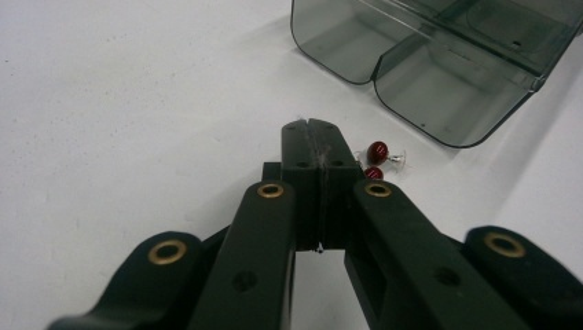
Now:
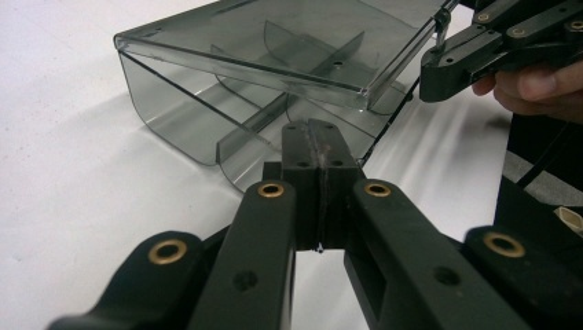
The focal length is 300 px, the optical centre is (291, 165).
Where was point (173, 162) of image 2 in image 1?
[323, 81]
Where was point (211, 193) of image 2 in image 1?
[360, 109]
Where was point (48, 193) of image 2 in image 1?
[227, 94]
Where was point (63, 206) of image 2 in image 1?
[240, 105]
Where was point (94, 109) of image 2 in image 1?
[250, 32]
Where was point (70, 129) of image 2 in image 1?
[235, 47]
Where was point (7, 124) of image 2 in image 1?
[188, 40]
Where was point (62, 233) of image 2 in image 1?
[243, 125]
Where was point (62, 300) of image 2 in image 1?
[252, 174]
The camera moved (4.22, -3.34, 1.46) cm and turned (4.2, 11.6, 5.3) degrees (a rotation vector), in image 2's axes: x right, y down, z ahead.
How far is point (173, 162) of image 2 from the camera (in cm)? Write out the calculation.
In image 1: (323, 81)
Lens distortion: small
Without the rotation = (323, 81) rotated by (-4.2, -11.6, -5.3) degrees = (255, 104)
Disparity in x = 255 - 173 = 82 px
Pixels from centre = 255 - 291 = -36 px
Depth = (focal length × move right - pixels from centre × move ahead) / disparity = (300 × 4.22 - (-36) × 1.46) / 82 = (1266 - (-52.56)) / 82 = 1318.56 / 82 = 16.1 cm
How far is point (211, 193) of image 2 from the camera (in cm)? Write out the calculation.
In image 1: (360, 109)
Lens distortion: small
Without the rotation = (360, 109) rotated by (-4.2, -11.6, -5.3) degrees = (293, 129)
Disparity in x = 293 - 211 = 82 px
Pixels from centre = 293 - 291 = 2 px
Depth = (focal length × move right - pixels from centre × move ahead) / disparity = (300 × 4.22 - 2 × 1.46) / 82 = (1266 - 2.92) / 82 = 1263.08 / 82 = 15.4 cm
